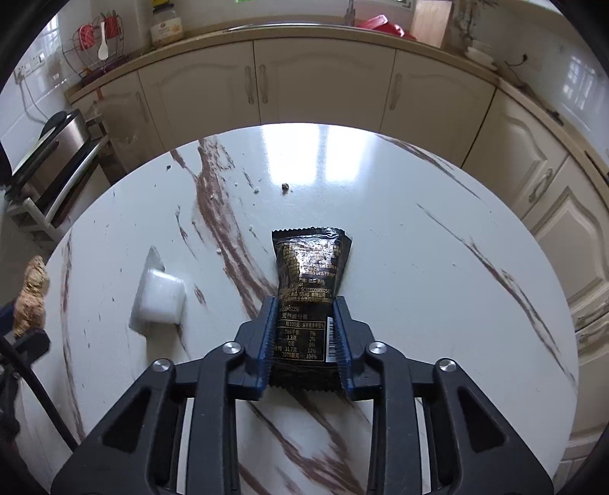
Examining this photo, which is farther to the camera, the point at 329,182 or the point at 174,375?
the point at 329,182

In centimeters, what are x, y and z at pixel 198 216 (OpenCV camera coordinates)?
(-8.0, -2.3, 16.7)

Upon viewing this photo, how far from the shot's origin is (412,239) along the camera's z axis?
0.160m

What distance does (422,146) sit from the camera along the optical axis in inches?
30.92

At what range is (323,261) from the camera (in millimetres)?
127

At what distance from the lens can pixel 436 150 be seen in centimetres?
79.2

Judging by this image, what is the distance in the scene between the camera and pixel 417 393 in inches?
2.55

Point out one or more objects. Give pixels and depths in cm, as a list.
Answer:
- small white cup [161,299]: 11.3 cm
- black snack wrapper [308,281]: 12.1 cm

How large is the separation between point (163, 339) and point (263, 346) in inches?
3.13

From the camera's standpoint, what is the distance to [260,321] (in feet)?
0.319

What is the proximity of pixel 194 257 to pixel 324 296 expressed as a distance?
3.59 inches

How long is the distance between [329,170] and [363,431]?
19.6 cm

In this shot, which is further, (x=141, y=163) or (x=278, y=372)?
(x=141, y=163)

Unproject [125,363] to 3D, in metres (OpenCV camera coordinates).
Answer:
(-0.110, 0.072, 0.101)

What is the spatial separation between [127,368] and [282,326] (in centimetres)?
10.4

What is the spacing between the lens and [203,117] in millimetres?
698

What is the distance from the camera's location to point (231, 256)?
15.0cm

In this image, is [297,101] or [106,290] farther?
[297,101]
